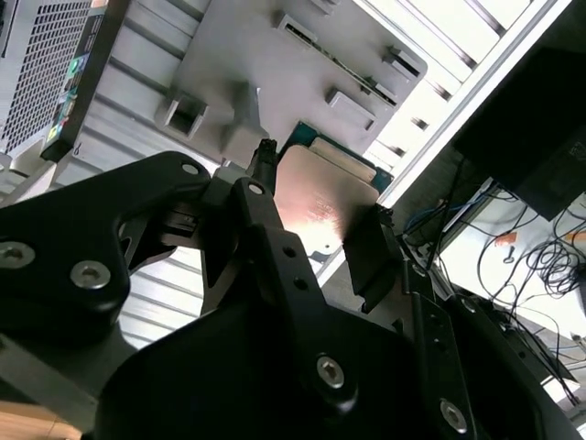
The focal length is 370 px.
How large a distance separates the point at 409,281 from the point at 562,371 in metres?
2.076

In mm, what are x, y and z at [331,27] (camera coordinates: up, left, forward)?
(185, -39, 349)

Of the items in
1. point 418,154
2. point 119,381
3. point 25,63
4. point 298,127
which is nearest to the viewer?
point 119,381

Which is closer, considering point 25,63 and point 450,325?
point 450,325

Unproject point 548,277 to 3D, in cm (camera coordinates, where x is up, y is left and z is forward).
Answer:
(-27.3, -118.8, 166.3)

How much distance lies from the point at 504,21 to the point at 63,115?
0.449 meters

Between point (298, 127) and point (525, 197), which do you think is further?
point (525, 197)

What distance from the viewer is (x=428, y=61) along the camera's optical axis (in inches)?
15.10

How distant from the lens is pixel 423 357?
0.253ft

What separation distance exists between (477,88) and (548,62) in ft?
3.281

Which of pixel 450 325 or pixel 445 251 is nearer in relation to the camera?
pixel 450 325

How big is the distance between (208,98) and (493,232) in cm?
143.2

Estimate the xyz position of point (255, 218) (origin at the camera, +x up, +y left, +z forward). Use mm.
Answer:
(0, 9, 94)

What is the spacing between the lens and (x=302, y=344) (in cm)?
6.3

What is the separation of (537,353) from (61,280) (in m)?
2.167

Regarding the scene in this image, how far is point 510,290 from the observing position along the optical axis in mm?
1684

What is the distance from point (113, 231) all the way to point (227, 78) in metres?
0.325

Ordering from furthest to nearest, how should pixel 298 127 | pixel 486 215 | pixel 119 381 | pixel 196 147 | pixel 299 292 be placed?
pixel 486 215
pixel 196 147
pixel 298 127
pixel 299 292
pixel 119 381

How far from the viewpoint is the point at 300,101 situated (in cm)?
38.4

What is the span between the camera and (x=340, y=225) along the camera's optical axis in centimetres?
15.3

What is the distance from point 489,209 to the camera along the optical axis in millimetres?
1398

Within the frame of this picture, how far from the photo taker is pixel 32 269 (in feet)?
0.193

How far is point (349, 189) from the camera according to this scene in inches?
5.64
